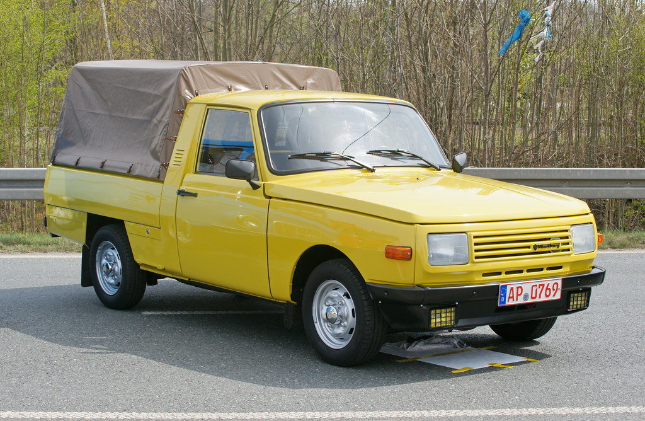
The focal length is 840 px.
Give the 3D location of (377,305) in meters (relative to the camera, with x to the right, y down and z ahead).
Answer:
(0.35, 0.60, 5.26)

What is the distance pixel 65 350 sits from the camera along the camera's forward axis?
6.04m

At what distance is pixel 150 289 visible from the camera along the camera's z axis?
8.62 meters

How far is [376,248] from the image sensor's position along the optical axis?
5129 mm

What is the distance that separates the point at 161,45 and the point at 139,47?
2844 mm

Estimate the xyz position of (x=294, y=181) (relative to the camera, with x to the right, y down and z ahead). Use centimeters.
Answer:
(-20, -21, 591)

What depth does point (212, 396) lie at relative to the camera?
4.91 m

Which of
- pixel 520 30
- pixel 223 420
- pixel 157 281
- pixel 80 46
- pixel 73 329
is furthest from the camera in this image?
pixel 80 46

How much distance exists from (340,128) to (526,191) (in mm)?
1476

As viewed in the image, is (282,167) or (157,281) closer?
(282,167)

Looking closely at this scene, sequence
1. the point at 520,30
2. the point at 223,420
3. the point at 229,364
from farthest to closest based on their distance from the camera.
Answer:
the point at 520,30 → the point at 229,364 → the point at 223,420

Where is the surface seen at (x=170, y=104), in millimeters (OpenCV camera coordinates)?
(-1305, -910, 7168)

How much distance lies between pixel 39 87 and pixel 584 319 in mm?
11112

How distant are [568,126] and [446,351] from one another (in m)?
9.26

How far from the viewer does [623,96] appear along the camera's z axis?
45.8 ft

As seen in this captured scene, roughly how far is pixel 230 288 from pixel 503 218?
2209 millimetres

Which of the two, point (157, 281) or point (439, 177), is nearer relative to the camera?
point (439, 177)

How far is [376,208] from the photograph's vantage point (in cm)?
518

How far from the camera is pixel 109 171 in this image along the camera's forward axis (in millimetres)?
7625

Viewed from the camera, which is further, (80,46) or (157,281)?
(80,46)

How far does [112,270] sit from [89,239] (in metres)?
0.51

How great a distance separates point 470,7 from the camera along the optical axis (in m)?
13.7

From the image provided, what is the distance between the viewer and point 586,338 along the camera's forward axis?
6.42m
